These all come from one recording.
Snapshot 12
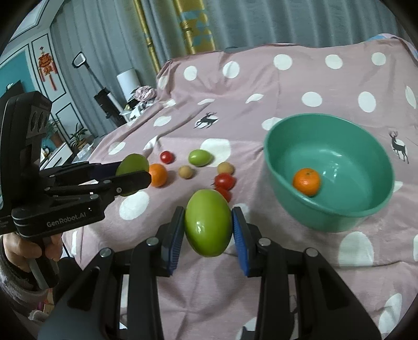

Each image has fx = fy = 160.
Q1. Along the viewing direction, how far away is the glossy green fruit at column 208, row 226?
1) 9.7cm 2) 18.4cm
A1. 1

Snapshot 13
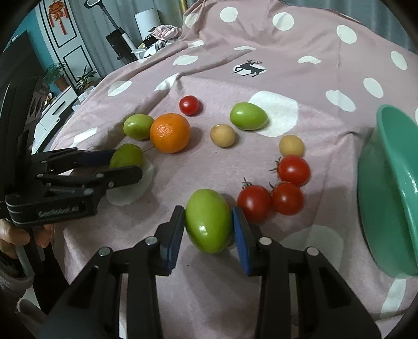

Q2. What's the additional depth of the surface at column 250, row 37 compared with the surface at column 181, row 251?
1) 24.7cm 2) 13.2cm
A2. 1

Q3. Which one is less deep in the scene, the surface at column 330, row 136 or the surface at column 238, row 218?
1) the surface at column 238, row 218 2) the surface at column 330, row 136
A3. 1

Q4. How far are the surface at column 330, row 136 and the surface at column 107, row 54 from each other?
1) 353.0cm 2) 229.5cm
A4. 2

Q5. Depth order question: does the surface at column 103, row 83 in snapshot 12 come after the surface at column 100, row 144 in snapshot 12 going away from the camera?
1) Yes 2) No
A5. 1

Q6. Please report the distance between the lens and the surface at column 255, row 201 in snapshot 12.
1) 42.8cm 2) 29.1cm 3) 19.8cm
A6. 3

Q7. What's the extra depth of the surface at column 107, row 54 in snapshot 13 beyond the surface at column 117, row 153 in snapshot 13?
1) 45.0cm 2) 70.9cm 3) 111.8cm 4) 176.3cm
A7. 3

